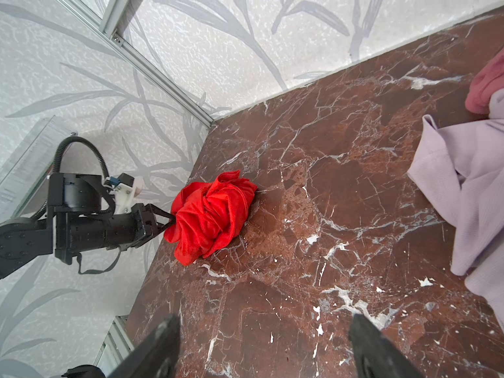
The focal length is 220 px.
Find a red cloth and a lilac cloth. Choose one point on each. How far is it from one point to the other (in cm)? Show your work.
Red cloth: at (210, 207), depth ≈ 44.7 cm
Lilac cloth: at (497, 172), depth ≈ 20.8 cm
Difference across the image ≈ 33.0 cm
Depth difference = 44.7 - 20.8 = 23.9 cm
Total distance = sqrt(difference across the image^2 + depth difference^2) = sqrt(33.0^2 + 23.9^2) = 40.7 cm
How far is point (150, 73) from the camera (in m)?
0.748
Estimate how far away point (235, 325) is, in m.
0.397
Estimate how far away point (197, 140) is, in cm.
90.2
